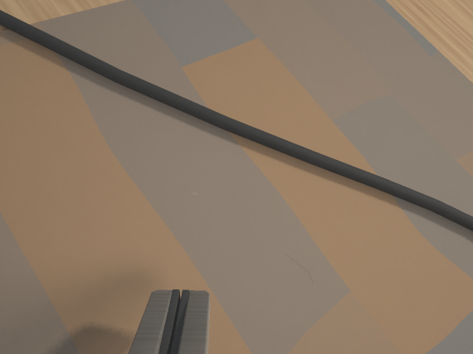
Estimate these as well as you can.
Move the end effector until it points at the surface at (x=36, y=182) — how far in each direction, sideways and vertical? 0.056 metres left, 0.022 metres up
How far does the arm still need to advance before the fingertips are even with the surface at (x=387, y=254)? approximately 0.042 metres
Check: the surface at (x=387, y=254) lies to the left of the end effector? no
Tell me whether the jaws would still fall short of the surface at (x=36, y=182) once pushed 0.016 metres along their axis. yes
